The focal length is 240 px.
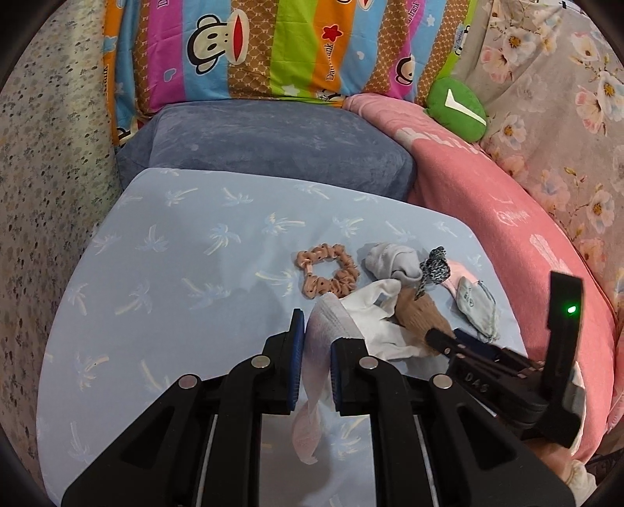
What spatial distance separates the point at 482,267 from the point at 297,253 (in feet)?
1.105

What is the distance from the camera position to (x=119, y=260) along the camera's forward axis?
21.3 centimetres

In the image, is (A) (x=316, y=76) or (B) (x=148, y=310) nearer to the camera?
(B) (x=148, y=310)

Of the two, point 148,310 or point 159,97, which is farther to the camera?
point 159,97

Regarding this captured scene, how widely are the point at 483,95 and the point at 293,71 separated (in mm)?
975

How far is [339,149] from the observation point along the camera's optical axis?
0.545m

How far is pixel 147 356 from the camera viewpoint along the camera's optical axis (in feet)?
0.537

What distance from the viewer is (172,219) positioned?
27.2cm

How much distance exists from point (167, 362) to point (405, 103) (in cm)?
116.4

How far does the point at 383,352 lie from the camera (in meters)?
0.213

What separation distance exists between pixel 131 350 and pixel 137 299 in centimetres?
5.6

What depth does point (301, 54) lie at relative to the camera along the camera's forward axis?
557 millimetres

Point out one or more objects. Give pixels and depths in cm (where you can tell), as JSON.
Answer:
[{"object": "striped monkey-print cushion", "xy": [273, 46]}, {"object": "sheer pale-pink stocking", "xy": [317, 363], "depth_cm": 11.8}]

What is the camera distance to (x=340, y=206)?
1.181 feet

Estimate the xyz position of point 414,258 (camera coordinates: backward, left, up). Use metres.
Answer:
(-0.262, -0.113, -0.004)

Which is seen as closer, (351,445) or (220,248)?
(351,445)

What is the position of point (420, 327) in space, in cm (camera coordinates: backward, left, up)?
(-21.6, -10.3, -7.2)

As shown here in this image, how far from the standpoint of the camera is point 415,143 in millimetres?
629
